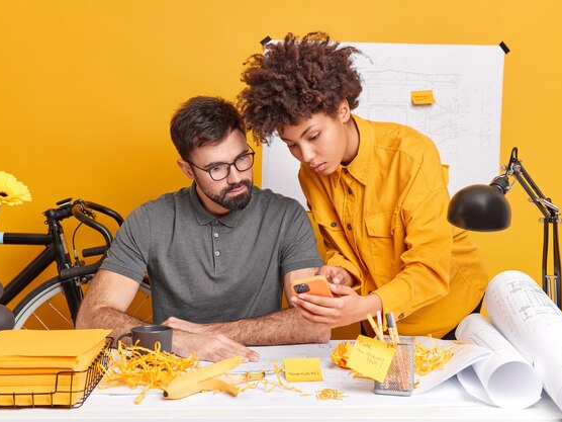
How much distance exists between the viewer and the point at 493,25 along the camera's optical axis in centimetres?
302

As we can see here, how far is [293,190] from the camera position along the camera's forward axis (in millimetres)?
3005

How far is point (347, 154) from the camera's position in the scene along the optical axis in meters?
2.13

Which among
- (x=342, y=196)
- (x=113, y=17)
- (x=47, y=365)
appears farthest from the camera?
(x=113, y=17)

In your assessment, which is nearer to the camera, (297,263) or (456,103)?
(297,263)

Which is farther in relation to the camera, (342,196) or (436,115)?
(436,115)

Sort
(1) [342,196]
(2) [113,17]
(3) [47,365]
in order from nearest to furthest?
1. (3) [47,365]
2. (1) [342,196]
3. (2) [113,17]

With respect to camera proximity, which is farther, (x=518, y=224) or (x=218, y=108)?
(x=518, y=224)

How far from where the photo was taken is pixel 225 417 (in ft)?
4.21

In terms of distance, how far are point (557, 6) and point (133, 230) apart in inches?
81.5

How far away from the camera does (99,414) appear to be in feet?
4.23

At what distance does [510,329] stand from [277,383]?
20.8 inches

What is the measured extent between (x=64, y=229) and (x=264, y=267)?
3.95ft

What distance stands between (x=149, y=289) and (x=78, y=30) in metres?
1.15

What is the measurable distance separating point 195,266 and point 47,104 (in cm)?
121

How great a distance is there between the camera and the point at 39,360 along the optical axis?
1.31 metres

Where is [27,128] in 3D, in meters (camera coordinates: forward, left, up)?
(3.00, 1.10, 0.36)

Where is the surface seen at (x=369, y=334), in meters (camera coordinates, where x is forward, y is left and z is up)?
(2.35, -0.30, -0.42)

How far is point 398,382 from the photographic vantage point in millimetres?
1397

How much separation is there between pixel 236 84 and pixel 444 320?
1.36 metres

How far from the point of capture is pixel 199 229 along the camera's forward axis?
91.1 inches

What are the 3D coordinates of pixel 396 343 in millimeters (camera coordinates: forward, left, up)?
(1397, -232, -265)

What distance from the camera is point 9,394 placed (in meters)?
1.31
